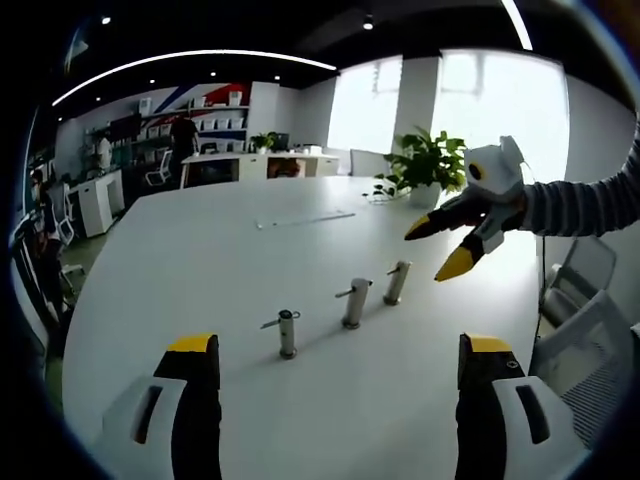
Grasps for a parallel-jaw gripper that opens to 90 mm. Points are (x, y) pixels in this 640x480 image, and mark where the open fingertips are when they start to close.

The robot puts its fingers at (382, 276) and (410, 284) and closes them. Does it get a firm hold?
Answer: Yes

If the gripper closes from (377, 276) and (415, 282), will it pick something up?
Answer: Yes

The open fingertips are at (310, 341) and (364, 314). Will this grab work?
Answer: No

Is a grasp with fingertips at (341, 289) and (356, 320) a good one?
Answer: Yes

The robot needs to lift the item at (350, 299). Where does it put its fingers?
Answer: [[332, 295], [374, 316]]

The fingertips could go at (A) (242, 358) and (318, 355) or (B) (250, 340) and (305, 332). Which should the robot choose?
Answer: B

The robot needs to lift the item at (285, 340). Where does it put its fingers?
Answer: [[240, 336], [317, 334]]

